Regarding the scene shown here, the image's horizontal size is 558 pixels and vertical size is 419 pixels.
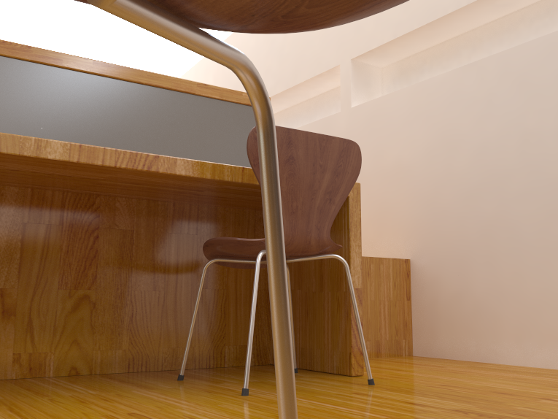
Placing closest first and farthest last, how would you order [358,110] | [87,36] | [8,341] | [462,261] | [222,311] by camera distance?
1. [8,341]
2. [222,311]
3. [462,261]
4. [358,110]
5. [87,36]

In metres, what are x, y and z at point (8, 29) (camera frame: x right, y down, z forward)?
(-2.97, -1.97, 7.01)

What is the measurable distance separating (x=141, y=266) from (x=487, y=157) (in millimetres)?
1415

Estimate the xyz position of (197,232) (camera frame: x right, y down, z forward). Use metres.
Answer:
(-0.28, 0.08, 2.25)

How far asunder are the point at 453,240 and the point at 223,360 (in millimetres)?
1084

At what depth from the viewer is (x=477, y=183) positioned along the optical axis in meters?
2.61

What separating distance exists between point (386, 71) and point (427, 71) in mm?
304

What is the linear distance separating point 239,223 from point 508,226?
1022 mm

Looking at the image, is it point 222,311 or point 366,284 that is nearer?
point 222,311

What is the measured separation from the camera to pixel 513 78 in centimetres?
250

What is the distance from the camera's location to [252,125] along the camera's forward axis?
2.49m

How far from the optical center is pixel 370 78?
134 inches

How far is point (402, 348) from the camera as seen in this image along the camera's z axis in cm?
279

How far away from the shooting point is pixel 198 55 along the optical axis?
5.13m

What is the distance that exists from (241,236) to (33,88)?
34.0 inches

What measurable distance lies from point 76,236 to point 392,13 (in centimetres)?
191

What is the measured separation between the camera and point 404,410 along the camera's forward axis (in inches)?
53.9

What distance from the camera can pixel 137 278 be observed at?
2.11 metres

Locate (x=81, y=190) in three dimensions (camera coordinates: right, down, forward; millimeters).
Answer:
(-605, -59, 1972)

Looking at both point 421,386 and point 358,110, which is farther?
point 358,110

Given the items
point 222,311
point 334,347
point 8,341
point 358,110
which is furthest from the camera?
point 358,110

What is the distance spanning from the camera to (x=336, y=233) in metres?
2.11

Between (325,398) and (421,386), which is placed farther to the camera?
(421,386)
